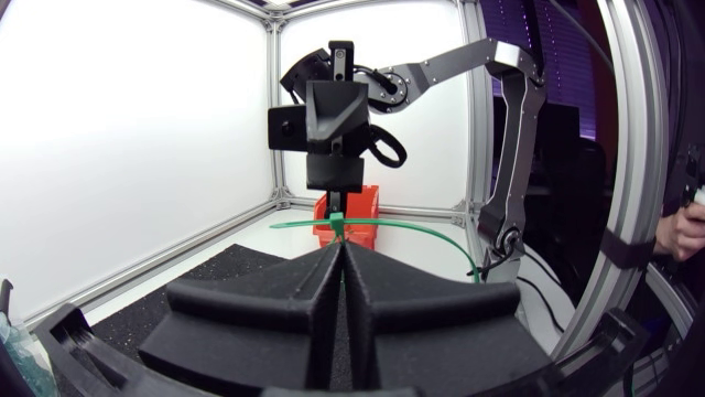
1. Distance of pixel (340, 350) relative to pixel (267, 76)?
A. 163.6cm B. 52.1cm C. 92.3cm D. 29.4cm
C. 92.3cm
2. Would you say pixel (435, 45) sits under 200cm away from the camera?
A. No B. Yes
B. Yes
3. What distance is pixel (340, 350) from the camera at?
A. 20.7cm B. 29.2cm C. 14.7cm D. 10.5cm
B. 29.2cm
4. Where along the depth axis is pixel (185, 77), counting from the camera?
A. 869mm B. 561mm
B. 561mm
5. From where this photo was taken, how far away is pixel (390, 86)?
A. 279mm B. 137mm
A. 279mm
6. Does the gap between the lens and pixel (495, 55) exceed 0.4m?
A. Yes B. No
B. No
